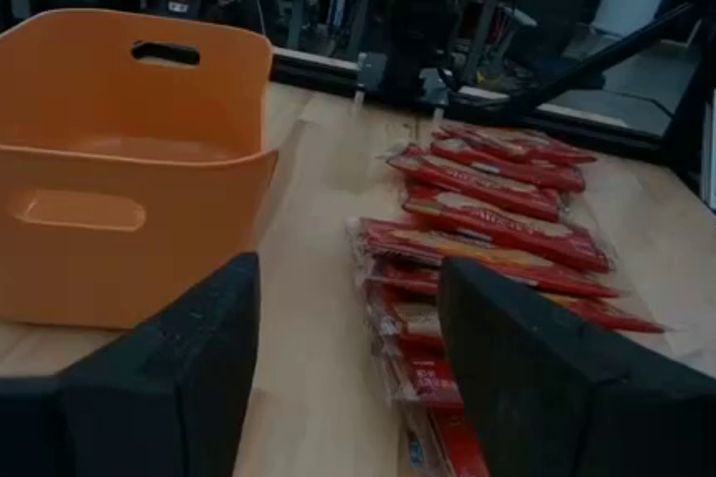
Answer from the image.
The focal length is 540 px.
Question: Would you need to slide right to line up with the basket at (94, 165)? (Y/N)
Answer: N

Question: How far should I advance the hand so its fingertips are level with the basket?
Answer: Around 0.125 m

